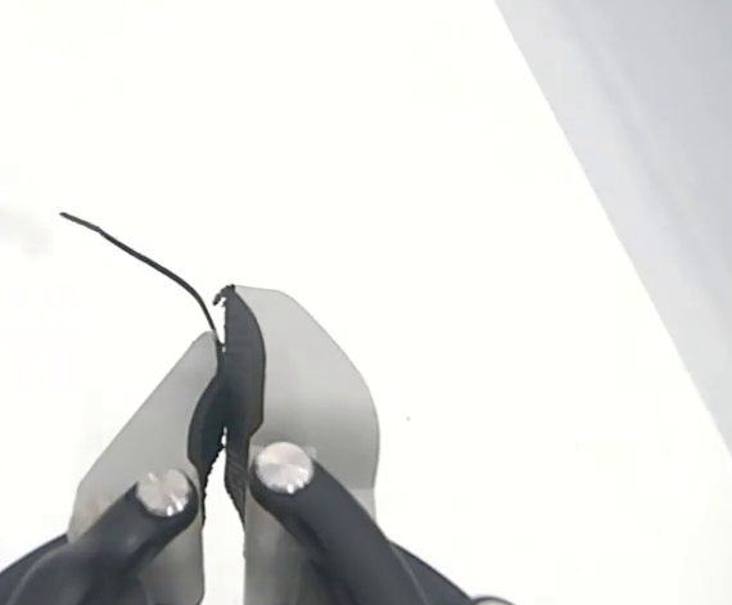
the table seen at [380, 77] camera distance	0.42 metres
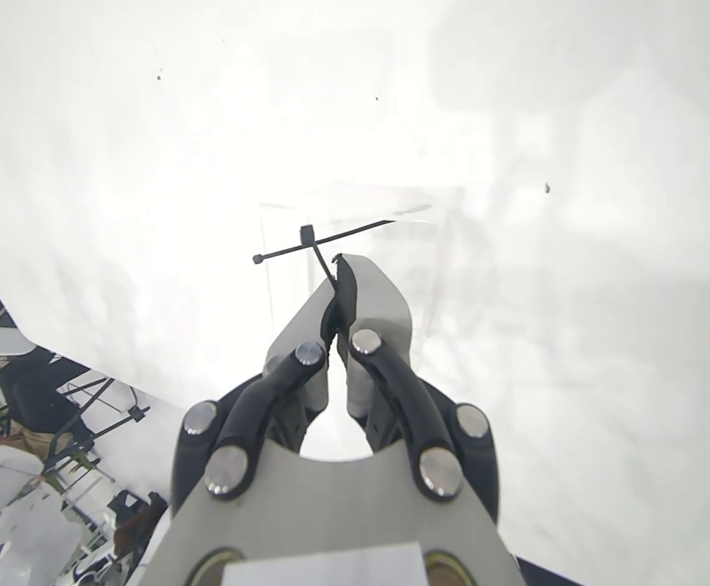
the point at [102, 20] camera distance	0.17 metres
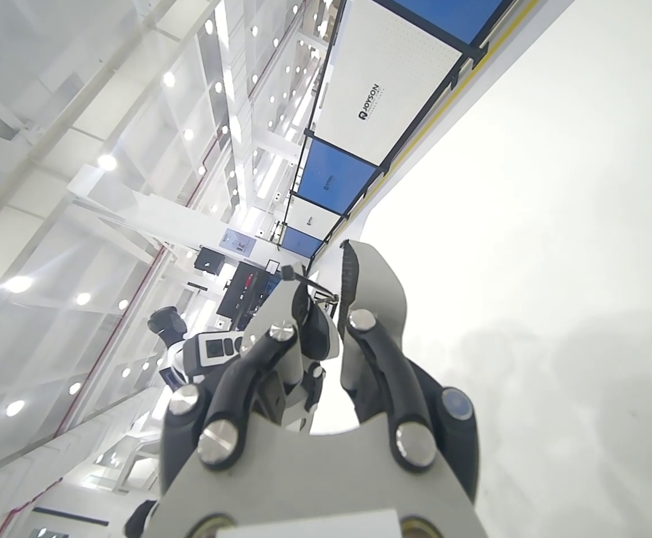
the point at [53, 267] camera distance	3.83 metres
